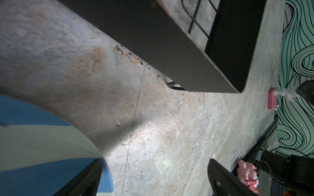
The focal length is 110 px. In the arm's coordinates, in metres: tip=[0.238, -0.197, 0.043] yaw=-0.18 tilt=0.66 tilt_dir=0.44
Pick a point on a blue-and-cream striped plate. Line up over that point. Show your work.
Blue-and-cream striped plate: pixel (42, 135)
Going straight down, the gripper lands at: (137, 145)
Gap right in the picture ≈ -0.072 m
Gap up in the picture ≈ 0.030 m
Picture right, in the arm's axes = (cos(yaw), sin(yaw)) = (cos(-0.18), sin(-0.18)) = (0.984, -0.179)
Picture up, in the arm's axes = (-sin(yaw), cos(yaw)) = (0.179, 0.984)
Move = gap right × picture right + gap up × picture up = -0.072 × (0.984, -0.179) + 0.030 × (0.179, 0.984) = (-0.065, 0.042) m
Goal = tip + move = (0.238, -0.197) + (-0.065, 0.042) = (0.173, -0.155) m
Distance to move = √((-0.065)² + 0.042²) = 0.077 m
Lined up already (within 0.02 m)? 0.077 ≥ 0.02, so no
